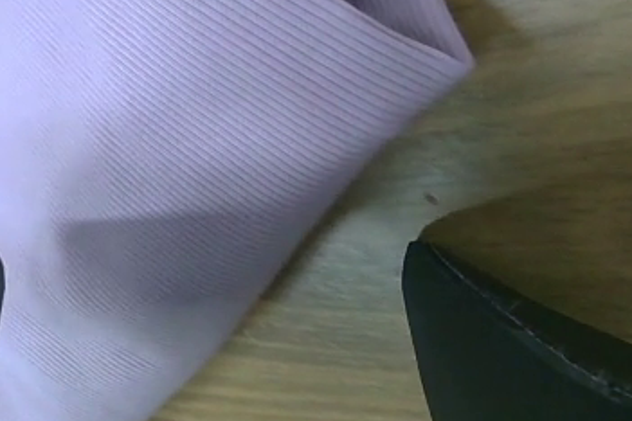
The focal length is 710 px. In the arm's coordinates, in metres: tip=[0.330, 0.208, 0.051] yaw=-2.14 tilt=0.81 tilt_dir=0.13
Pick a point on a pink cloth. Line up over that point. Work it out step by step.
Pink cloth: at (81, 40)
Spot straight below the gripper: (217, 255)
Error right in the picture ≈ -0.028 m
Error up in the picture ≈ 0.045 m
Picture right, in the arm's axes = (cos(yaw), sin(yaw)) = (cos(-2.14), sin(-2.14)) = (-0.539, -0.842)
Picture up, in the arm's axes = (-sin(yaw), cos(yaw)) = (0.842, -0.539)
Move = error right × picture right + error up × picture up = -0.028 × (-0.539, -0.842) + 0.045 × (0.842, -0.539) = (0.053, -0.001) m
New position = tip + move = (0.330, 0.208) + (0.053, -0.001) = (0.383, 0.207) m
Distance to move = √(0.053² + (-0.001)²) = 0.053 m
Lined up before moving (within 0.02 m)? 0.053 ≥ 0.02, so no
